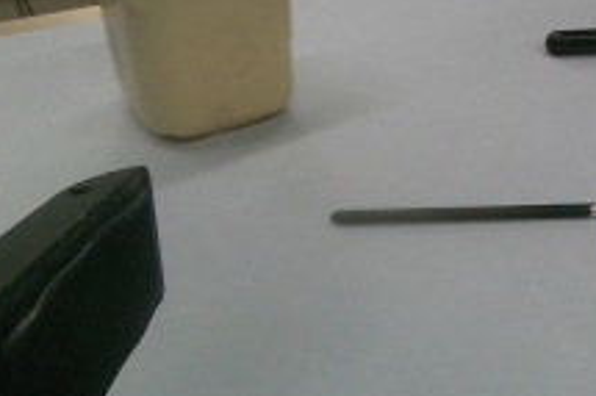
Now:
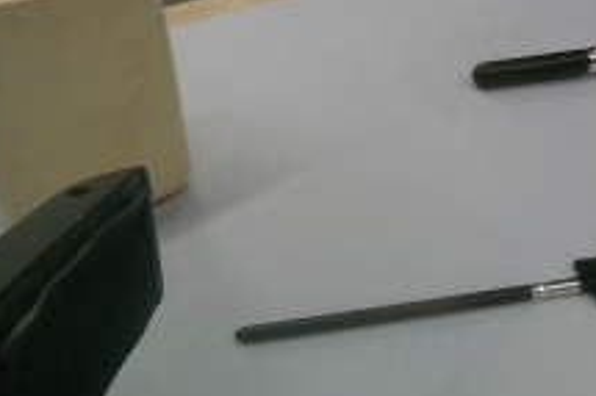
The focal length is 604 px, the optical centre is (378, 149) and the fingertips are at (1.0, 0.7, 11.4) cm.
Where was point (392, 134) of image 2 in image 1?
[468, 84]
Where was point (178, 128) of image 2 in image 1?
[287, 55]
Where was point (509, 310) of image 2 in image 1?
[568, 223]
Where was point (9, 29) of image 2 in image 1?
out of view
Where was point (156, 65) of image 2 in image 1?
out of view
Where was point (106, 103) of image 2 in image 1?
[235, 22]
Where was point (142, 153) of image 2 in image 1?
[256, 74]
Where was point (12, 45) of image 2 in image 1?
out of view
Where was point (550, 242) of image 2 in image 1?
out of view
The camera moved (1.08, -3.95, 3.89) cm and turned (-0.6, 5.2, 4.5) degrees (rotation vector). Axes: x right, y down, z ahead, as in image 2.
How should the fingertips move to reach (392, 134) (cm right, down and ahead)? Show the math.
In image 1: (468, 84)
Lens distortion: small
With the camera's turn undone = (468, 84) rotated by (0.6, -5.2, -4.5) degrees = (407, 74)
Disparity in y = 74 - 134 = -60 px
Pixels from centre = 74 - 149 = -75 px
Depth = (focal length · move down - pixels from centre · move ahead) / disparity = (604 · (-3.95) - (-75) · 3.89) / (-60) = (-2385.8 - (-291.75)) / (-60) = -2094.05 / (-60) = 34.9 cm
Right of the camera = (x - centre x) · depth / focal length = (392 - 378) · 34.9 / 604 = 0.8 cm
Down from the camera = (y - centre y) · depth / focal length = (134 - 149) · 34.9 / 604 = -0.9 cm
From the fingertips = (right, down, depth) - fingertips = (0.8, -0.9, 34.9) - (1.0, 0.7, 11.4) = (-0.2, -1.6, 23.5) cm
If I closed now, would that point be between the fingertips? no
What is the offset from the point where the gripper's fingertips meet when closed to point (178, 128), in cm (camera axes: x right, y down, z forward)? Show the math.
In image 1: (287, 55)
Lens distortion: small
With the camera's turn undone = (287, 55) rotated by (0.6, -5.2, -4.5) degrees = (222, 56)
Disparity in y = 56 - 128 = -72 px
Pixels from centre = 56 - 149 = -93 px
Depth = (focal length · move down - pixels from centre · move ahead) / disparity = (604 · (-3.95) - (-93) · 3.89) / (-72) = (-2385.8 - (-361.77)) / (-72) = -2024.03 / (-72) = 28.1 cm
Right of the camera = (x - centre x) · depth / focal length = (178 - 378) · 28.1 / 604 = -9.3 cm
Down from the camera = (y - centre y) · depth / focal length = (128 - 149) · 28.1 / 604 = -1.0 cm
From the fingertips = (right, down, depth) - fingertips = (-9.3, -1.0, 28.1) - (1.0, 0.7, 11.4) = (-10.3, -1.7, 16.7) cm
If I closed now, would that point be between the fingertips? no
